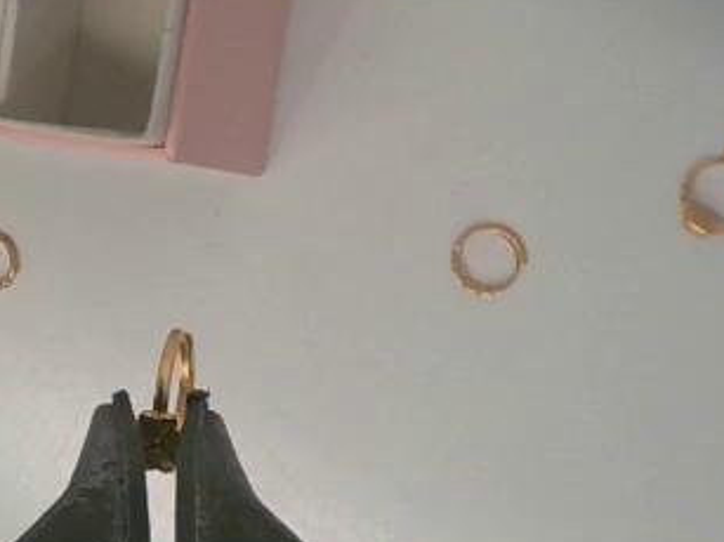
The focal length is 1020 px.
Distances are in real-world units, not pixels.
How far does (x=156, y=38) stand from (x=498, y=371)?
0.14 meters

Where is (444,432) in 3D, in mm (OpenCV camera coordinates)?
(24, 51, 325)

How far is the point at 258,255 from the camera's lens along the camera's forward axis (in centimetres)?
33.5

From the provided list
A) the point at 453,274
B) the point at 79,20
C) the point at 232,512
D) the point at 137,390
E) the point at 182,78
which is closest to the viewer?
the point at 232,512

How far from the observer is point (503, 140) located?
1.046 ft

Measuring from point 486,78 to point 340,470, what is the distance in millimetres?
130

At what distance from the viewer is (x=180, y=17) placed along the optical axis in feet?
0.83

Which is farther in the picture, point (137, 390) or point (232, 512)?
point (137, 390)

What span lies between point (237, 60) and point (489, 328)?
4.38 inches

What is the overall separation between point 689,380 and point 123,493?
238mm

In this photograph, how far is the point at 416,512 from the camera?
0.33 meters

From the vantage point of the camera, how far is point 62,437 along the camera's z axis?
1.156ft

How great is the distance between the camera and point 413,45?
0.32 m

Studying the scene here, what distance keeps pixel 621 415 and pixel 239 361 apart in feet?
0.39

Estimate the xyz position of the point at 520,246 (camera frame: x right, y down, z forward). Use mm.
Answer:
(45, -7, 318)

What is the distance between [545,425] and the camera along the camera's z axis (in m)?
0.32

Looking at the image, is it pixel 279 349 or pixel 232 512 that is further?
pixel 279 349

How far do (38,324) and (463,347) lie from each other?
149 mm

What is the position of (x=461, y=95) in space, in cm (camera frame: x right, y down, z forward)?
(2.8, -5.3, 32.1)

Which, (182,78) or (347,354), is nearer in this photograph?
(182,78)

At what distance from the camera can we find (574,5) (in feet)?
1.03

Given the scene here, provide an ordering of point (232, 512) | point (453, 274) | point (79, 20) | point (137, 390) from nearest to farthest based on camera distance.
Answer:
point (232, 512) < point (79, 20) < point (453, 274) < point (137, 390)

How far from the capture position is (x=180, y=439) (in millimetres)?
124
